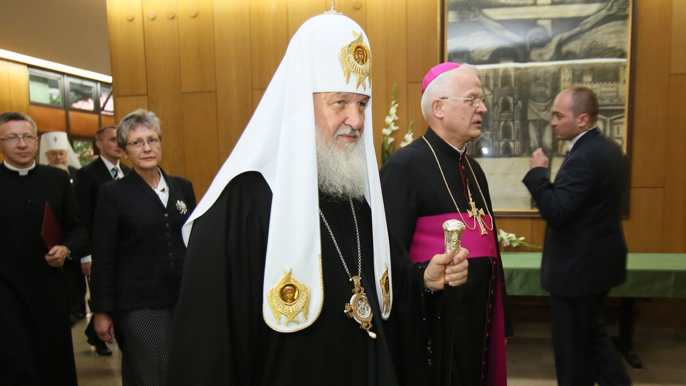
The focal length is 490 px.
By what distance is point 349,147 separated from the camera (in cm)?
167

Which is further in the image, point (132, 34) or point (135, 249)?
point (132, 34)

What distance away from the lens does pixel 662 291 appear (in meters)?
4.14

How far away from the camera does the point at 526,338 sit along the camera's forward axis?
4.99 meters

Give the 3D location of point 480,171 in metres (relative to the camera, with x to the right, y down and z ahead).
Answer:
(0.80, -0.12, 2.86)

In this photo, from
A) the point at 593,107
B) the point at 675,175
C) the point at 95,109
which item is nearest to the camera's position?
the point at 593,107

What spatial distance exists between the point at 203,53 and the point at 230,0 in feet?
2.06

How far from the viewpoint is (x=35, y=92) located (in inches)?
417

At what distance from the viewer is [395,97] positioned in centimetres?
493

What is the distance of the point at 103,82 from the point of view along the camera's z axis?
13.4 meters

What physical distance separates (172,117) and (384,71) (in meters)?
2.37

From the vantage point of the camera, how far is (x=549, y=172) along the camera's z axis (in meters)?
4.92

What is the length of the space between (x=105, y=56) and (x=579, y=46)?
29.6ft

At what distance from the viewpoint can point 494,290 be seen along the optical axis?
2.49 m

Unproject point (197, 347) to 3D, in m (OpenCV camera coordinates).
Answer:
(-0.39, 0.41, 1.31)

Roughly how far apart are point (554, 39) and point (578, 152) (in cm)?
204

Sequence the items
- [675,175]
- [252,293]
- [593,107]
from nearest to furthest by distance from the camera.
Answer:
[252,293]
[593,107]
[675,175]

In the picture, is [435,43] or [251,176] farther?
[435,43]

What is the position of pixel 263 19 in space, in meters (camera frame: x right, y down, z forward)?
(-0.83, -1.83, 5.20)

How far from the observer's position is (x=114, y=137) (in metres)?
4.86

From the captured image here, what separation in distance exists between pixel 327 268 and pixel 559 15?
4.30 metres

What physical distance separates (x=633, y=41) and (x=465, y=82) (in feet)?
9.82
